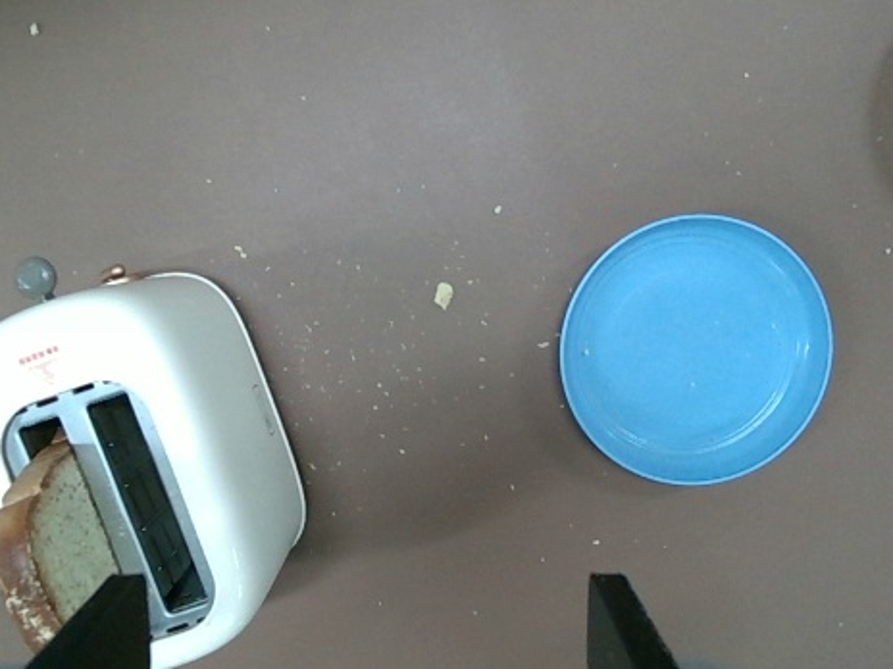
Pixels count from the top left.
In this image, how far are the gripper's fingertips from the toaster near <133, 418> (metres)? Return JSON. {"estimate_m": 0.303}
